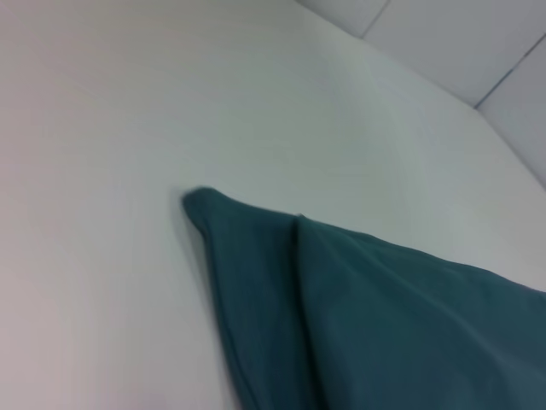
- How far back from the lens is the spot at pixel (468, 369)?
- I'd say 37.9 centimeters.
- How far back from the lens is the spot at pixel (142, 361)?
- I'd say 23.5 centimeters.
- How far back from the lens is the spot at pixel (391, 47)?
- I'd say 106.5 centimeters.
- How far back from the lens is the spot at pixel (230, 212)?
- I'd say 34.9 centimeters.
- How far back from the lens is the spot at pixel (76, 378)?
- I'd say 21.2 centimeters.
- How far back from the lens is the spot at pixel (493, 223)?
- I'd say 68.7 centimeters.
- From the camera, how far is the spot at pixel (429, 85)?
- 111.3 centimeters from the camera.
